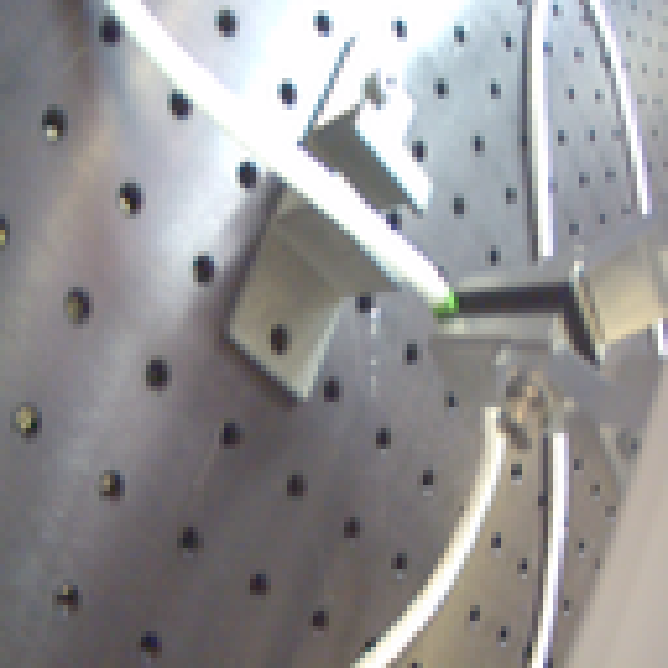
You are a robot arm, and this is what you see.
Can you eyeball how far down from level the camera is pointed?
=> approximately 54 deg
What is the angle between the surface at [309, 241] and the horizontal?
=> approximately 87 deg
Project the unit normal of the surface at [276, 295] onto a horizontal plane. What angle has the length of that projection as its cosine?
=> approximately 89 deg
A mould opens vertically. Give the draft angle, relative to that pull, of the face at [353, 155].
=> approximately 4 deg
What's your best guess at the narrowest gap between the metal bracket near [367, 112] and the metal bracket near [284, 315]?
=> approximately 1.1 cm
